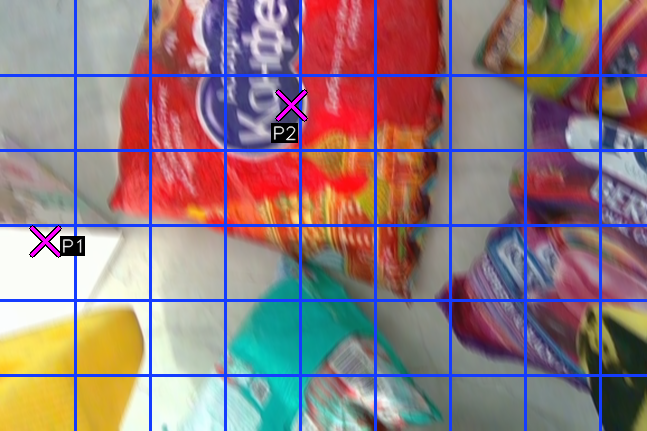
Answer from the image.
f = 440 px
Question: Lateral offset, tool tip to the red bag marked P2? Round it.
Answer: Something like 4 cm to the left.

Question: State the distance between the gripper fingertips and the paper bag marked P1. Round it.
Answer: Approximately 29 cm.

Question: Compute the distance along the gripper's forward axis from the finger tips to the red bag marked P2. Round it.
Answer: 16 cm.

